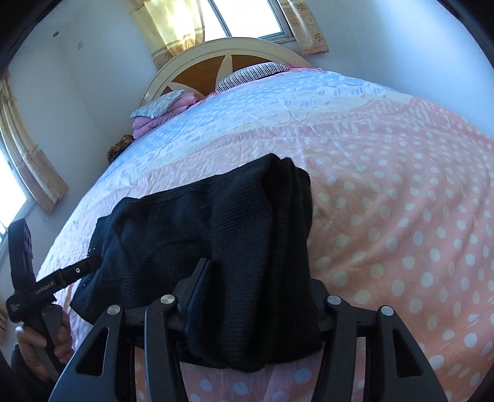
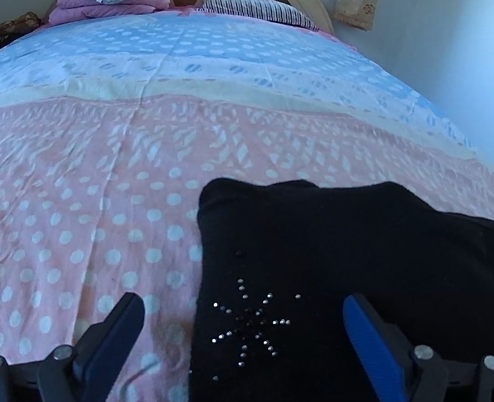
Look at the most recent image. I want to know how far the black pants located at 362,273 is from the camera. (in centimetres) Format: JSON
{"answer_cm": 10.8}
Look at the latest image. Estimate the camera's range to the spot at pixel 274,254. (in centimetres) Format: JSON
{"answer_cm": 11.4}
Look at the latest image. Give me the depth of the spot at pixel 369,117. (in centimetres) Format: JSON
{"answer_cm": 38.8}
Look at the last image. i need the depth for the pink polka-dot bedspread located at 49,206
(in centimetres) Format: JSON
{"answer_cm": 16.4}
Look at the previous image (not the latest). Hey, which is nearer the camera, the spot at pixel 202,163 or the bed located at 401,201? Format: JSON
{"answer": "bed located at 401,201"}
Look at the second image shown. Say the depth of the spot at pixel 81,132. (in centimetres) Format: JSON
{"answer_cm": 23.4}
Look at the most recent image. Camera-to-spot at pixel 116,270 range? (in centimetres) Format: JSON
{"answer_cm": 13.6}
